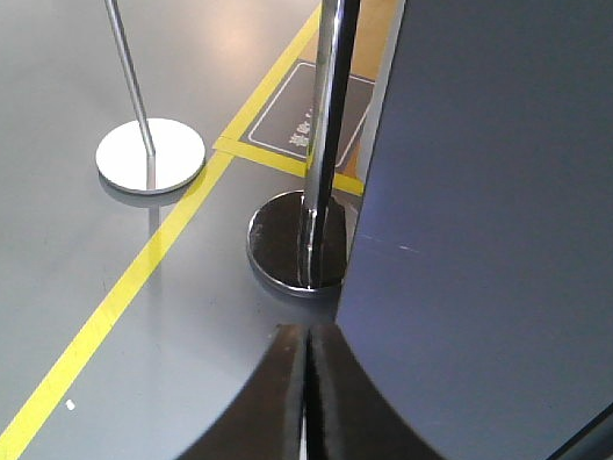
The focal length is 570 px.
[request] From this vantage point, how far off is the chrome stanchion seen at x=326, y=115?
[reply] 41.8 inches
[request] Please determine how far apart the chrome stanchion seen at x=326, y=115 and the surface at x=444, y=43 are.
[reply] 23.2 inches
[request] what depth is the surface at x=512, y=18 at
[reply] 17.5 inches
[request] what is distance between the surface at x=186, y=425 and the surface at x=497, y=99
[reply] 32.5 inches
